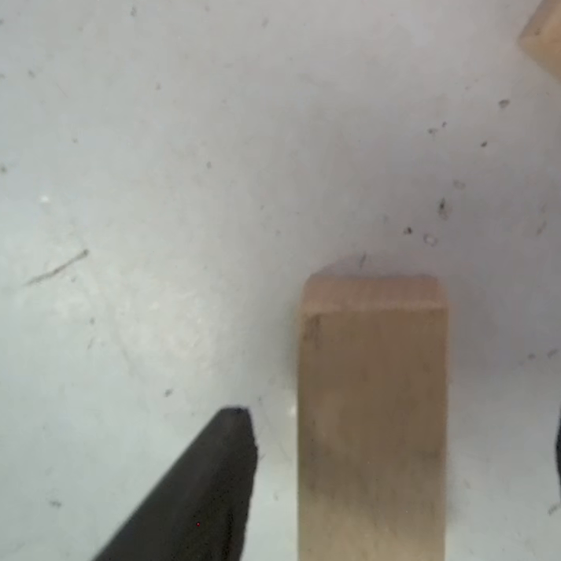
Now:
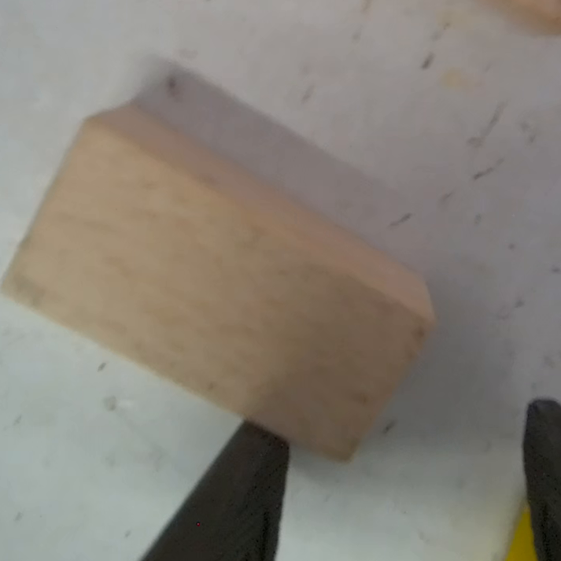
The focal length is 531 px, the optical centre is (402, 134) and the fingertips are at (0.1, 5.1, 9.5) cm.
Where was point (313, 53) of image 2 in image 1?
[551, 197]
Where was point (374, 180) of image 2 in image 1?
out of view
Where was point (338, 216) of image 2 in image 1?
[545, 326]
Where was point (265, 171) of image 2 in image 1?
[497, 282]
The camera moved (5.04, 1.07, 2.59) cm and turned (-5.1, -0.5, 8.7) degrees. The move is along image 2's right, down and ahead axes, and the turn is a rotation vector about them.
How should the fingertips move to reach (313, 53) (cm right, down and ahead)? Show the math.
In image 1: (551, 197)
Lens distortion: small
With the camera's turn undone = (551, 197) rotated by (5.1, 0.5, -8.7) degrees = (560, 126)
Shift in x = 560 − 313 = 247 px
Pixels from centre = 560 − 402 = 158 px
Depth = (focal length × move right − pixels from centre × move ahead) ÷ shift = (531 × 5.04 − 158 × 2.59) ÷ 247 = (2676.24 − 409.22) ÷ 247 = 2267.02 ÷ 247 = 9.2 cm
Right of the camera = (x − centre x) × depth ÷ focal length = (313 − 402) × 9.2 ÷ 531 = -1.5 cm
Down from the camera = (y − centre y) × depth ÷ focal length = (53 − 134) × 9.2 ÷ 531 = -1.4 cm
Offset = (right, down, depth) − fingertips = (-1.5, -1.4, 9.2) − (0.1, 5.1, 9.5) = (-1.6, -6.5, -0.3) cm
Between the fingers? no
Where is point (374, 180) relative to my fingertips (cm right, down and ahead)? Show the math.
In image 1: out of view, so can't triangulate
Depth ≈ 9.6 cm
Right of the camera = (x − centre x) × depth ÷ focal length = (374 − 402) × 9.6 ÷ 531 = -0.5 cm
Down from the camera = (y − centre y) × depth ÷ focal length = (180 − 134) × 9.6 ÷ 531 = 0.8 cm
Offset = (right, down, depth) − fingertips = (-0.5, 0.8, 9.6) − (0.1, 5.1, 9.5) = (-0.6, -4.3, 0.1) cm
Between the fingers? no
